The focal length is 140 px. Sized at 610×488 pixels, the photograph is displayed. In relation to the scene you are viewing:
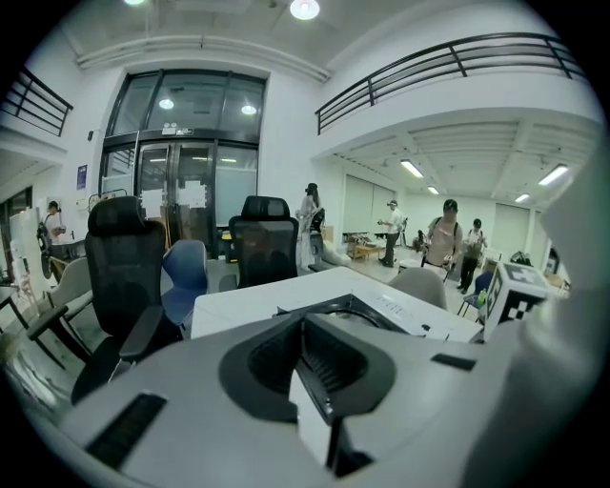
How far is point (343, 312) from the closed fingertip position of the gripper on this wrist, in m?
0.208

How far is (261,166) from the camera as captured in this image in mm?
2670

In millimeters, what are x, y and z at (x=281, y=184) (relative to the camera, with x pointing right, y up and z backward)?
(-461, 1306, -2971)

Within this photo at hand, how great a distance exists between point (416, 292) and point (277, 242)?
0.960 meters

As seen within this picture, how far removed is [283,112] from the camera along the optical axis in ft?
8.450

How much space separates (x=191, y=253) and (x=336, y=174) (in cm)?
380.4

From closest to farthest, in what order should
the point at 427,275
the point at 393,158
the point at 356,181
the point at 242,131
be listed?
the point at 427,275
the point at 242,131
the point at 393,158
the point at 356,181

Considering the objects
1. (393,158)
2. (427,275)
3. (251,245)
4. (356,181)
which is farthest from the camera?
(356,181)

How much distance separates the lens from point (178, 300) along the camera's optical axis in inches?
31.70

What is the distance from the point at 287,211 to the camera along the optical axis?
1.062m

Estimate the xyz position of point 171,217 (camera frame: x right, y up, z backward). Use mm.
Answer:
(-2559, 519, -2194)

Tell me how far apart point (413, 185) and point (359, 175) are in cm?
268.1

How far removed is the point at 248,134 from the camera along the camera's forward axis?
2.534 metres

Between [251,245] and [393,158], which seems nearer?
[251,245]

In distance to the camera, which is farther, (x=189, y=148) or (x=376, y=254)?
(x=376, y=254)

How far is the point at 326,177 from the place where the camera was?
3.506 meters

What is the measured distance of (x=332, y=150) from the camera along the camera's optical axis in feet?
8.789

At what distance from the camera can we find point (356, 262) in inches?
144.16

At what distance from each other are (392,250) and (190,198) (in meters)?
4.765

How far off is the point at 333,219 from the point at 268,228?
3.155 m

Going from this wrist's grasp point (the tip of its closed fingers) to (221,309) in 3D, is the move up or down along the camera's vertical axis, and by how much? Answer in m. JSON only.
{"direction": "down", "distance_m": 0.143}

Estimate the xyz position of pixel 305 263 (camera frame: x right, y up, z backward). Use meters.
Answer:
(0.047, -0.356, -2.646)

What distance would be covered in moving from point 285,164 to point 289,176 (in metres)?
0.287

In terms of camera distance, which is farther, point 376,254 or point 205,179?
point 376,254

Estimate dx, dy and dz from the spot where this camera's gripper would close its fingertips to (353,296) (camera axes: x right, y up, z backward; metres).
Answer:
(0.120, -0.081, -0.234)

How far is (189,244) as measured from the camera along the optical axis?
3.168ft

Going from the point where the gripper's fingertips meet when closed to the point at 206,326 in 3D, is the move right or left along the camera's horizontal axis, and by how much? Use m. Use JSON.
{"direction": "left", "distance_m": 0.259}
